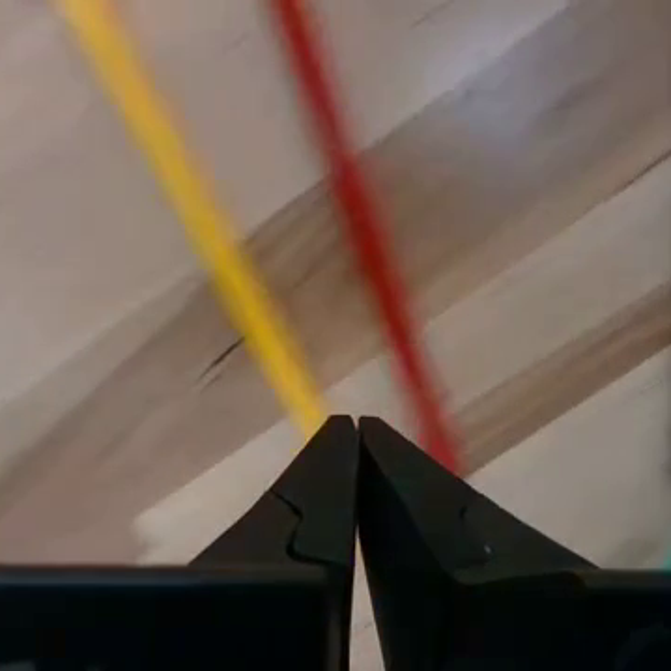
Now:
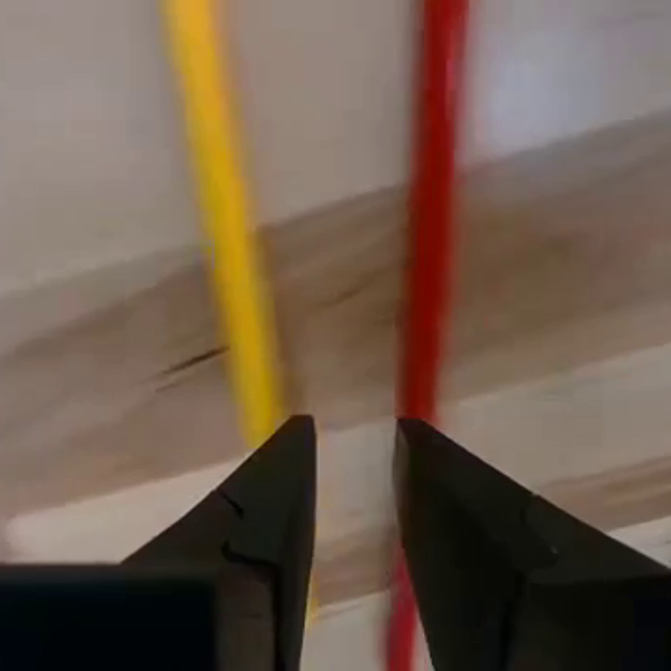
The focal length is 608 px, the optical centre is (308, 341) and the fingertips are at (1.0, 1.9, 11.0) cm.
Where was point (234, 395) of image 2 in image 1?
[262, 370]
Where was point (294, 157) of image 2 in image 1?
[243, 186]
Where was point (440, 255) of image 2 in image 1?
[369, 218]
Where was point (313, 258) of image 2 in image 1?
[281, 251]
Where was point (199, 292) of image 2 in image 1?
[211, 302]
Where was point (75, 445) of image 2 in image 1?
[164, 444]
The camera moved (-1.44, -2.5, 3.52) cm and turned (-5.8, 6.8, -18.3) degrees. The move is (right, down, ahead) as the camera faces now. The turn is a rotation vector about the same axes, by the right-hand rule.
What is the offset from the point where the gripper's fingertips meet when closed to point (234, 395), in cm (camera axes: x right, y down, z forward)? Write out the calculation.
Same point in image 1: (262, 370)
Lens distortion: small
Corrected for the turn = (262, 370) rotated by (5.8, -6.8, 18.3) degrees = (192, 282)
Parallax in y = 282 - 395 = -113 px
Pixels from centre = 282 - 341 = -59 px
Depth = (focal length × move down - pixels from centre × move ahead) / parallax = (608 × (-2.5) - (-59) × 3.52) / (-113) = (-1520 - (-207.68)) / (-113) = -1312.32 / (-113) = 11.6 cm
Right of the camera = (x - centre x) × depth / focal length = (234 - 308) × 11.6 / 608 = -1.4 cm
Down from the camera = (y - centre y) × depth / focal length = (395 - 341) × 11.6 / 608 = 1.0 cm
From the fingertips = (right, down, depth) - fingertips = (-1.4, 1.0, 11.6) - (1.0, 1.9, 11.0) = (-2.4, -0.9, 0.6) cm
Between the fingers? maybe
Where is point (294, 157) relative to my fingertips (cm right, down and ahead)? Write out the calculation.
Same point in image 1: (243, 186)
Lens distortion: small
Corrected for the turn = (243, 186) rotated by (5.8, -6.8, 18.3) degrees = (232, 91)
Parallax in y = 91 - 157 = -66 px
Pixels from centre = 91 - 341 = -250 px
Depth = (focal length × move down - pixels from centre × move ahead) / parallax = (608 × (-2.5) - (-250) × 3.52) / (-66) = (-1520 - (-880)) / (-66) = -640 / (-66) = 9.7 cm
Right of the camera = (x - centre x) × depth / focal length = (294 - 308) × 9.7 / 608 = -0.2 cm
Down from the camera = (y - centre y) × depth / focal length = (157 - 341) × 9.7 / 608 = -2.9 cm
From the fingertips = (right, down, depth) - fingertips = (-0.2, -2.9, 9.7) - (1.0, 1.9, 11.0) = (-1.2, -4.8, -1.3) cm
Between the fingers? no
